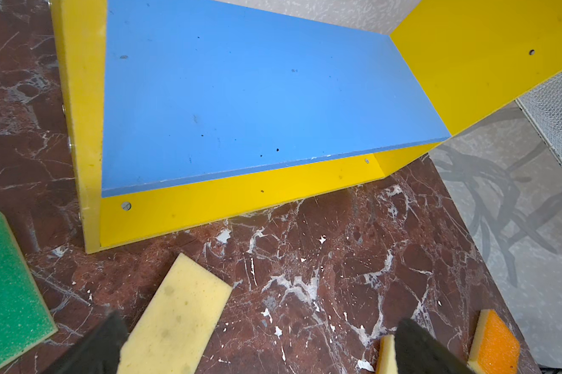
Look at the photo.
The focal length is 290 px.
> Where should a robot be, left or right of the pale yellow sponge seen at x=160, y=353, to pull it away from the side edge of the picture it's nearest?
Right
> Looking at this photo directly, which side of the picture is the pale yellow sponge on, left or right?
Left
